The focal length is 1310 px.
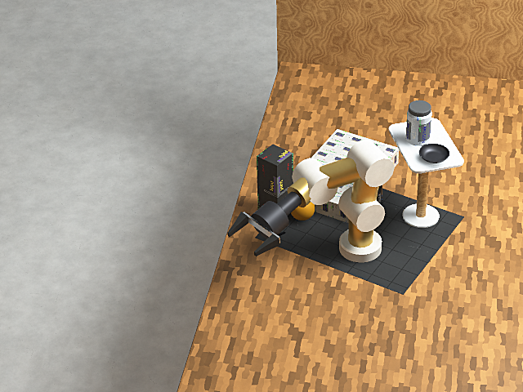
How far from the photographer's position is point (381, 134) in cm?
392.4

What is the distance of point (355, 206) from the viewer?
3.383 metres

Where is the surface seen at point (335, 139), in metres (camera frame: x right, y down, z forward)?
(0.215, -0.165, 3.815)

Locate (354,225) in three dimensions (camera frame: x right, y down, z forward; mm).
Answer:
(242, 78, 3425)

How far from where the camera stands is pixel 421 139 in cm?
343.3

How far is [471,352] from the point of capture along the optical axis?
320.1cm

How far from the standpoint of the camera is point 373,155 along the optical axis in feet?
10.824

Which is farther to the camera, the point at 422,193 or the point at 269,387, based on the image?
the point at 422,193

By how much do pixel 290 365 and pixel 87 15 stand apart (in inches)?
114.85

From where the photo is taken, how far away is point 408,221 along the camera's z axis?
358.6 cm

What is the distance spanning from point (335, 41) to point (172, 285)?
3.144 ft

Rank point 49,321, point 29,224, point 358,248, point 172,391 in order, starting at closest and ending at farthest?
1. point 358,248
2. point 172,391
3. point 49,321
4. point 29,224

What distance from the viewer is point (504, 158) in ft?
12.514

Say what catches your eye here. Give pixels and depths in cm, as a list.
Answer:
- box [274,174]: 351.3 cm

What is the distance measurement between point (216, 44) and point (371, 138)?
1737 millimetres

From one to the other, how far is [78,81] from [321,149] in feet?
5.925

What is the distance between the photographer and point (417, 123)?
340.3cm

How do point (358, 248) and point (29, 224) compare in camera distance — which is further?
point (29, 224)
